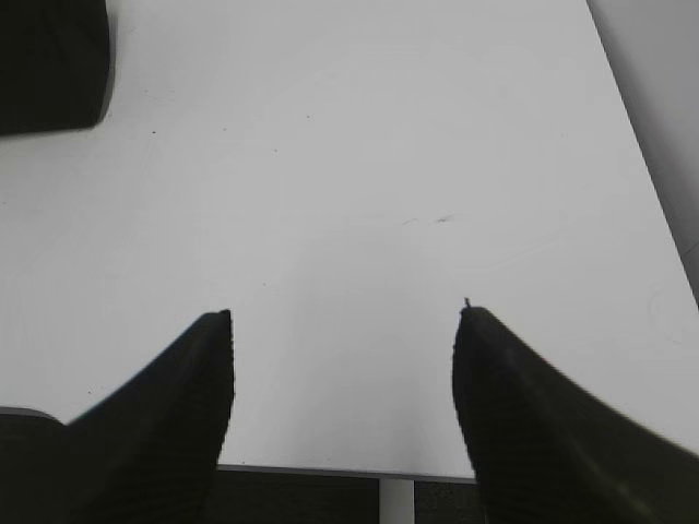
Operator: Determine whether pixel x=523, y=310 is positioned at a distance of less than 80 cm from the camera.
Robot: yep
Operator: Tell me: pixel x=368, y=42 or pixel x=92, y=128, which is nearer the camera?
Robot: pixel x=92, y=128
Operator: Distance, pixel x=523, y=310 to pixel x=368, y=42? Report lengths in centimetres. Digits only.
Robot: 28.1
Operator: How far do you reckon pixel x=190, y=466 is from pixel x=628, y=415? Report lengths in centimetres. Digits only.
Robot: 31.8
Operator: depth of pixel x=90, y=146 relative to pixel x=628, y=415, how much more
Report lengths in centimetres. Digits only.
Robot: 8.0
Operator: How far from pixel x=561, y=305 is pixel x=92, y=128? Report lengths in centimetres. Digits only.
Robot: 37.3
